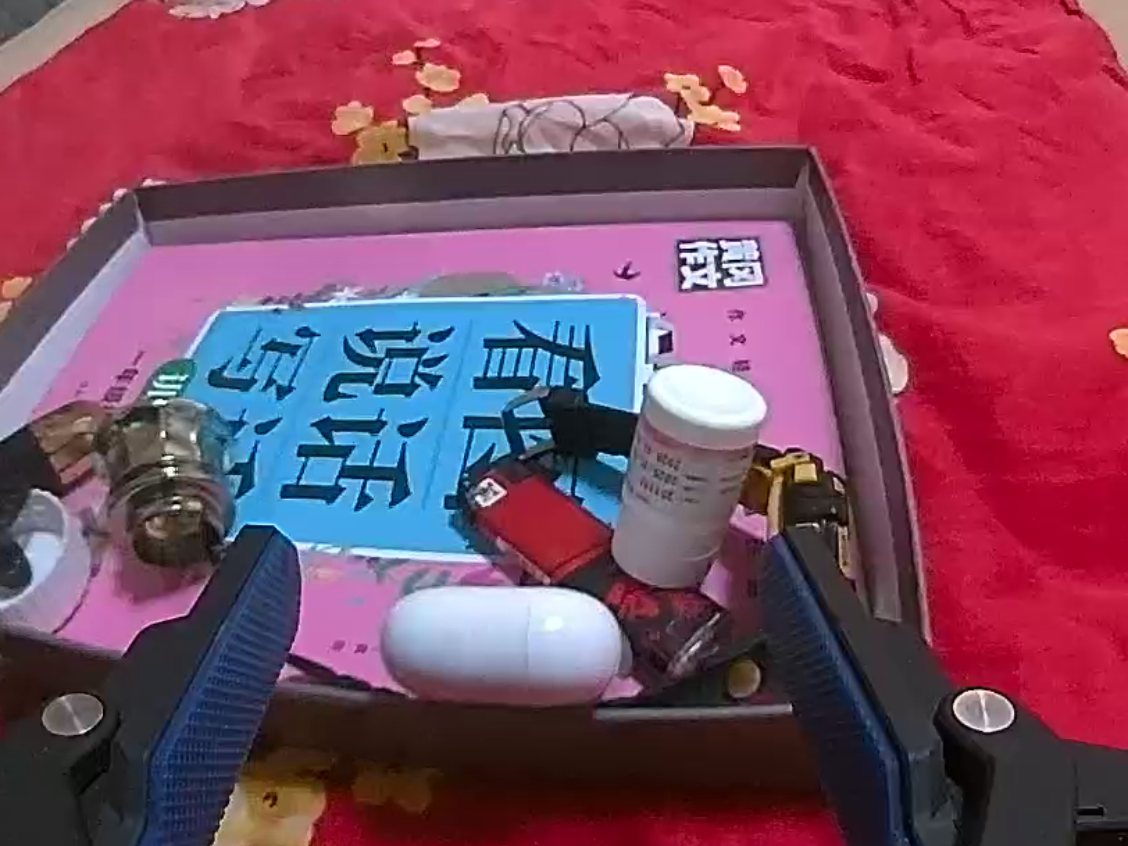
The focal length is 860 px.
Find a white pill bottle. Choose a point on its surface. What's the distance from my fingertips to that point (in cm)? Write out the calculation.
Where the fingertips would meet: at (542, 553), depth: about 12.9 cm
White pill bottle: at (702, 420), depth: about 17.5 cm
Forward = object depth - fingertip depth = 17.5 - 12.9 = 4.6 cm
Right of the fingertips: about 3.3 cm
Down from the fingertips: about -1.5 cm
Distance = sqrt(forward^2 + right^2 + down^2) = sqrt(4.6^2 + 3.3^2 + (-1.5)^2) = 5.9 cm
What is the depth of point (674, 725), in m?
0.146
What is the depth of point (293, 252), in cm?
35.4
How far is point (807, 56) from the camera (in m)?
0.469
